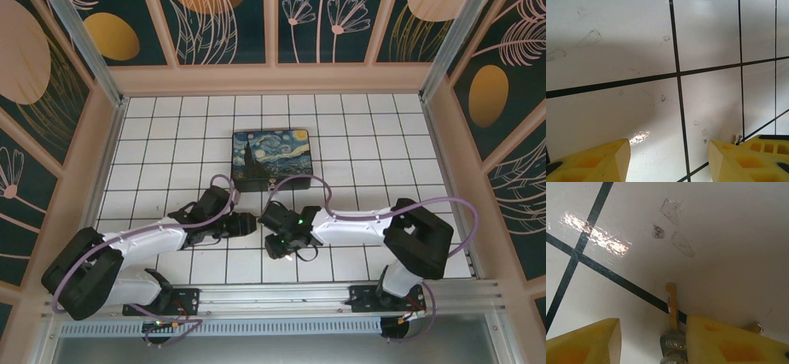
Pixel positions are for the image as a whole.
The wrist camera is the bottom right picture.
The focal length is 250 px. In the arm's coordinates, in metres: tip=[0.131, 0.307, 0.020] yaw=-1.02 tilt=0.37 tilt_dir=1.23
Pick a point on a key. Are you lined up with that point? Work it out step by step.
Key: at (671, 340)
Going straight down, the gripper lands at: (658, 316)
Offset right in the image ≈ 0.006 m
Offset up in the image ≈ -0.009 m
Image right, in the arm's axes = (cos(yaw), sin(yaw)) = (cos(-1.02), sin(-1.02)) = (0.523, -0.852)
Image up, in the arm's axes = (-sin(yaw), cos(yaw)) = (0.852, 0.523)
Move = offset right × image right + offset up × image up = 0.006 × (0.523, -0.852) + (-0.009) × (0.852, 0.523) = (-0.005, -0.010) m
Goal = tip + move = (0.131, 0.307) + (-0.005, -0.010) = (0.126, 0.297) m
Distance to move = √((-0.005)² + (-0.010)²) = 0.011 m
Lined up (within 0.02 m)? 0.011 < 0.02, so yes
